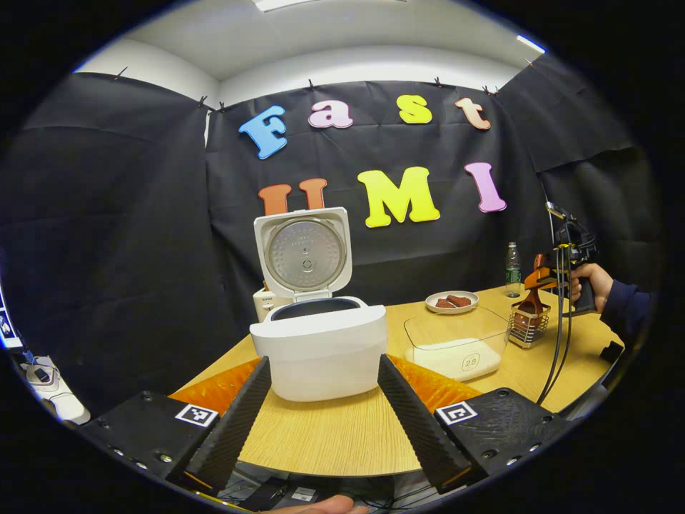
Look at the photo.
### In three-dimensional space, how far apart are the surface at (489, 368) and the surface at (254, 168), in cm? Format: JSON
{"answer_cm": 118.1}

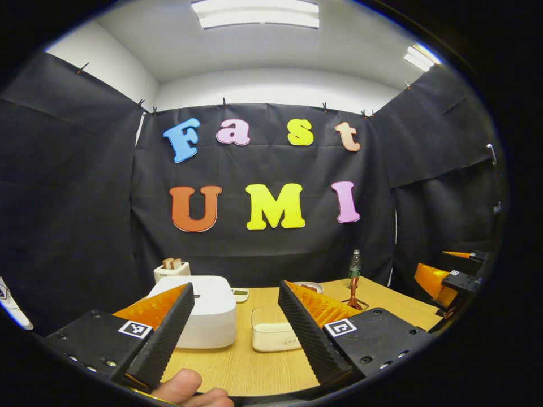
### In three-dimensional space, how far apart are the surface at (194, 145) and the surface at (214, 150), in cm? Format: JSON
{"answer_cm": 13.6}

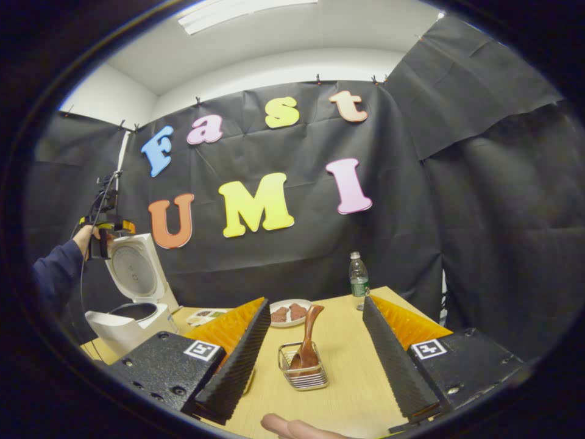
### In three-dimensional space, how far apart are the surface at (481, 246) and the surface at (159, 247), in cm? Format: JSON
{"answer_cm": 152.2}

